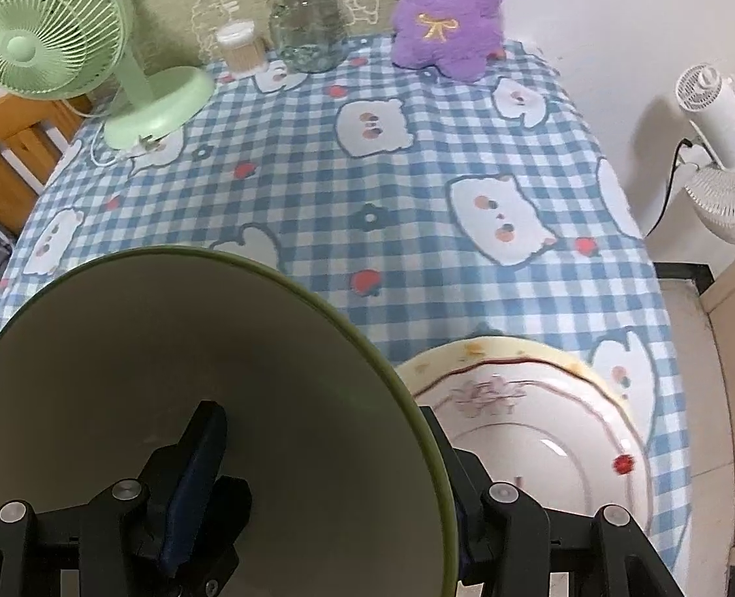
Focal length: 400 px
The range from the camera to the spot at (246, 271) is 77 mm.
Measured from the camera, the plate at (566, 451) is 209 mm away.
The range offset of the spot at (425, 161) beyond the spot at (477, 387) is 147 mm.
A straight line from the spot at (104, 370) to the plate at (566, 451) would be 239 mm long.
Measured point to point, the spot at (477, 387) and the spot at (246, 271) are 172 mm apart.
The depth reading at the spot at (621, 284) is 290 mm.
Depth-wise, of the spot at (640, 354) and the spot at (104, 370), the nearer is the spot at (104, 370).
